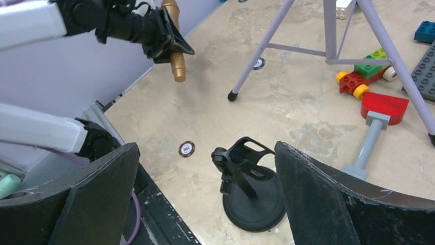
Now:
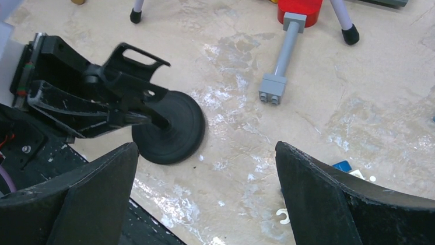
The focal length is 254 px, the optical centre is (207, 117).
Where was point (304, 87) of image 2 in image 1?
[385, 182]
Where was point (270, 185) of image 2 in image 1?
out of view
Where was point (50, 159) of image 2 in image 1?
[146, 202]
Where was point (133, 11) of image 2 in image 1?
[231, 92]
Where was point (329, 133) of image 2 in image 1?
hidden
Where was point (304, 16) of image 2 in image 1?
[388, 117]
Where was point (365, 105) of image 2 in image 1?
out of view
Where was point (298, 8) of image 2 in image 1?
[382, 108]
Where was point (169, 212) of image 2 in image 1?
out of view
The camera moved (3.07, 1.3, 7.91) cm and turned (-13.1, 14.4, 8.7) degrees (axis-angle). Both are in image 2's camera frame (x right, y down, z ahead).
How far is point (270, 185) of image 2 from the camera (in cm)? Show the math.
In image 1: out of view, so can't triangulate
Depth ~ 33.9 cm
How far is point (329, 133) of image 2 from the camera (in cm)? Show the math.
In image 1: hidden, so can't triangulate
Depth ~ 34.1 cm
